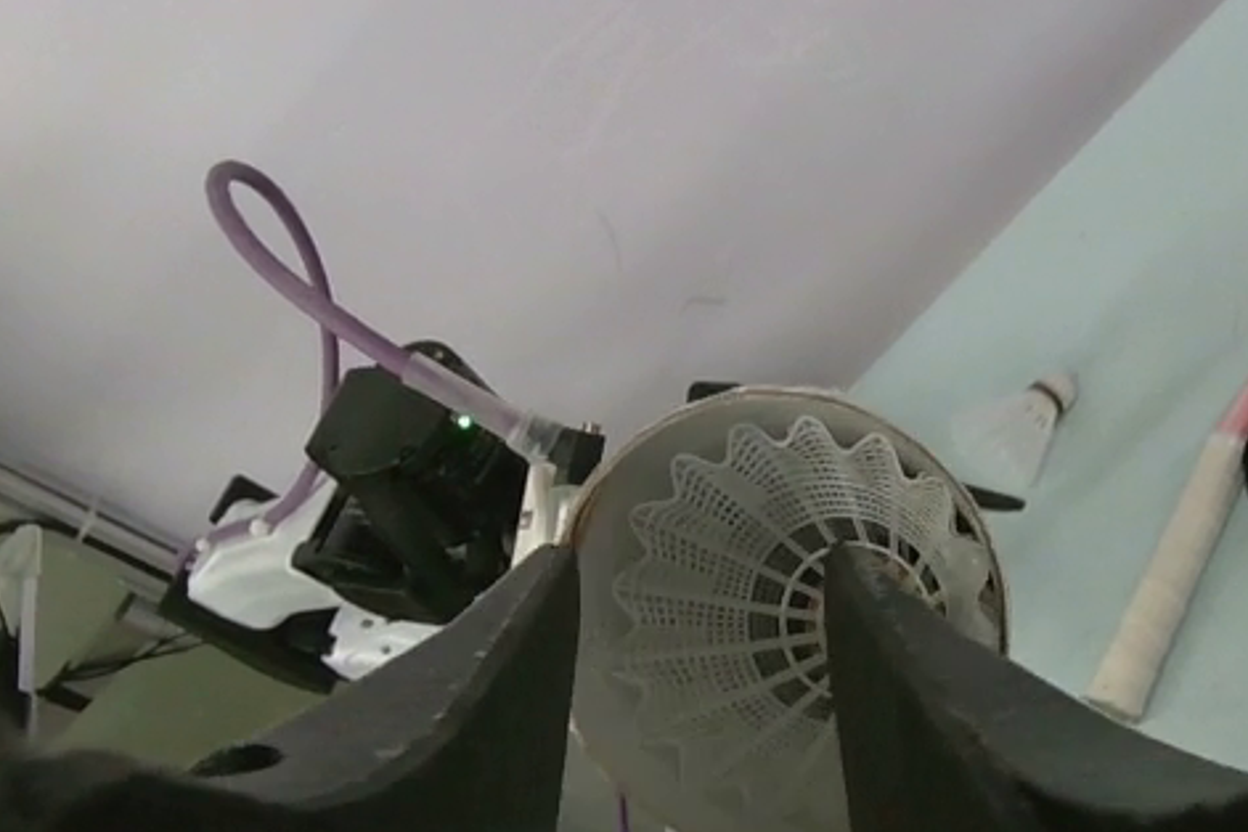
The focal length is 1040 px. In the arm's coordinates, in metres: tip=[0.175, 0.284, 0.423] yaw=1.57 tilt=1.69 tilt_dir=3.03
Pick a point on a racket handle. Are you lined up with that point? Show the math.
Racket handle: pixel (1124, 682)
Spot straight below the gripper: below the image
Error right in the image ≈ -0.059 m
Error up in the image ≈ 0.209 m
Image right, in the arm's axes = (cos(yaw), sin(yaw)) = (cos(1.57), sin(1.57)) = (0.001, 1.000)
Image up, in the arm's axes = (-sin(yaw), cos(yaw)) = (-1.000, 0.001)
Move = error right × image right + error up × image up = -0.059 × (0.001, 1.000) + 0.209 × (-1.000, 0.001) = (-0.209, -0.059) m
Goal = tip + move = (0.175, 0.284) + (-0.209, -0.059) = (-0.034, 0.225) m
Length of the move = √((-0.209)² + (-0.059)²) = 0.217 m
Lined up (within 0.02 m)? 0.217 ≥ 0.02, so no
